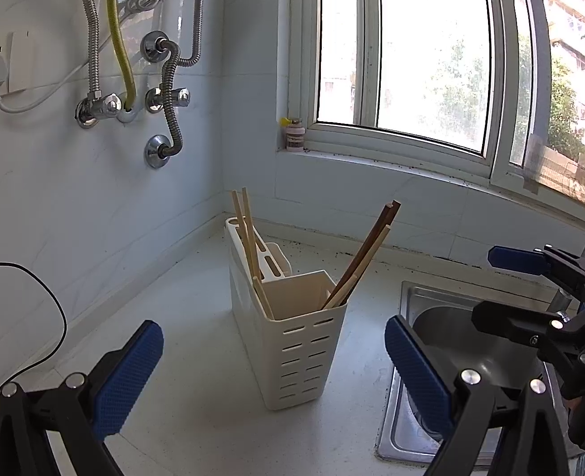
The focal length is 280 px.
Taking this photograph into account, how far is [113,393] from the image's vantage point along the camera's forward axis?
0.060 meters

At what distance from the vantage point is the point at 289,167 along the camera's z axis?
0.620m

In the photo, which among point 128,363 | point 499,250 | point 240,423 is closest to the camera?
point 128,363

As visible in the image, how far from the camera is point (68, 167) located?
287mm

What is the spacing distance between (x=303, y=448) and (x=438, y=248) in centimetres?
50.6

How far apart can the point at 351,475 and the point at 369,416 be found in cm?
8.7

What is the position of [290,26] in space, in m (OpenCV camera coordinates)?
(0.004, -0.505, 0.514)

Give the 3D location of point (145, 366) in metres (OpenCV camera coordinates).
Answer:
(-0.053, 0.047, 0.083)

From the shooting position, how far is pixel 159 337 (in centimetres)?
9.5

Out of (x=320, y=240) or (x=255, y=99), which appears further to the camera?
(x=320, y=240)

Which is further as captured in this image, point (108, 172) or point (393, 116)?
point (393, 116)

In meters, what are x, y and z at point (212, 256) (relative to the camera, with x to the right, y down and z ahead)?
(-0.180, 0.041, 0.601)

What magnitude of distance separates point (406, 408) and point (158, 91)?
638 mm

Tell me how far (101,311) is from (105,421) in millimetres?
438

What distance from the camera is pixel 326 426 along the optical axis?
277 mm

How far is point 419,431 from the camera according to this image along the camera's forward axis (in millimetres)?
267

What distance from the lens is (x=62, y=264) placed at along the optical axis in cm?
30.7

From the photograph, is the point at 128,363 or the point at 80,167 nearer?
the point at 128,363

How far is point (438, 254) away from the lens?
1.894 feet

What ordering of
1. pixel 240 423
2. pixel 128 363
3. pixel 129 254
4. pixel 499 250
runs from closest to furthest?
1. pixel 128 363
2. pixel 499 250
3. pixel 240 423
4. pixel 129 254

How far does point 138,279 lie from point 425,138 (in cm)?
69.5

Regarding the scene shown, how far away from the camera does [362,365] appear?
1.196 ft

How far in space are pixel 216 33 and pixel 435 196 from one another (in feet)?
2.026
